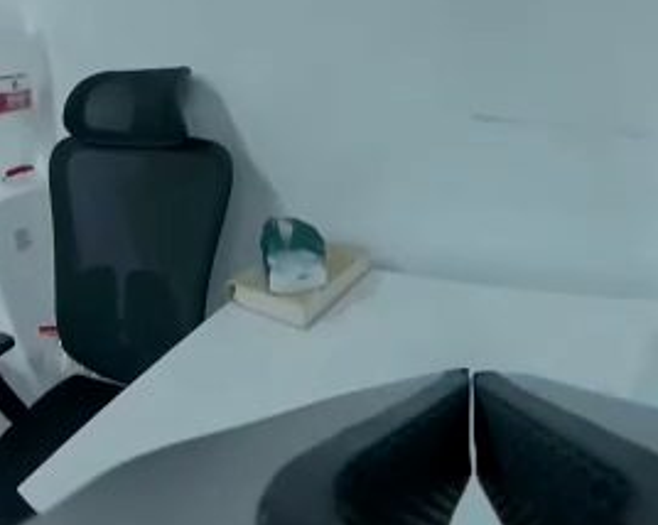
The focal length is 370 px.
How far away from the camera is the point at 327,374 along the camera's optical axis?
1.708 feet

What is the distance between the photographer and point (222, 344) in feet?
1.950

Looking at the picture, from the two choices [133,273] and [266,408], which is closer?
[266,408]

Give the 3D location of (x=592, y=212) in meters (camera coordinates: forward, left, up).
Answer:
(0.564, -0.480, 0.079)

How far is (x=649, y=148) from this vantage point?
0.473 meters

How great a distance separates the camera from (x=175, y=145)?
795 mm

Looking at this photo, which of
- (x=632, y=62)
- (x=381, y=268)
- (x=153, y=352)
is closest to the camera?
(x=632, y=62)

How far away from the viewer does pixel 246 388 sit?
1.673ft

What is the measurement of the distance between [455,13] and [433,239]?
0.438 meters

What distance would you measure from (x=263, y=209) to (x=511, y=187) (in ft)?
1.781

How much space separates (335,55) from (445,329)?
1.781 ft

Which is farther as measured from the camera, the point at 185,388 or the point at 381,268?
the point at 381,268

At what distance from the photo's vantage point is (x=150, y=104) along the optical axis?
2.606 feet

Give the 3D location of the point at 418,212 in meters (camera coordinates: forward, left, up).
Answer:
(0.714, -0.171, 0.097)

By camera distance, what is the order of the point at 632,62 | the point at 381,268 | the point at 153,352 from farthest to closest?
the point at 153,352, the point at 381,268, the point at 632,62

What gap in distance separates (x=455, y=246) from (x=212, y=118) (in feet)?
1.991

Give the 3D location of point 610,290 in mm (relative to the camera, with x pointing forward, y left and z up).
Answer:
(603, -543, -81)

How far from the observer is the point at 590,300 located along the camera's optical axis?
0.575 meters

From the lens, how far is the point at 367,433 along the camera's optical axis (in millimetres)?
81

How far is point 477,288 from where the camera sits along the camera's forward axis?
2.183ft

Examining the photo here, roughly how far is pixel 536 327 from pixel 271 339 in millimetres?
416

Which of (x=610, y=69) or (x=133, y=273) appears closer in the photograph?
(x=610, y=69)

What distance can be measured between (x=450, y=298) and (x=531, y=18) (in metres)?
0.531
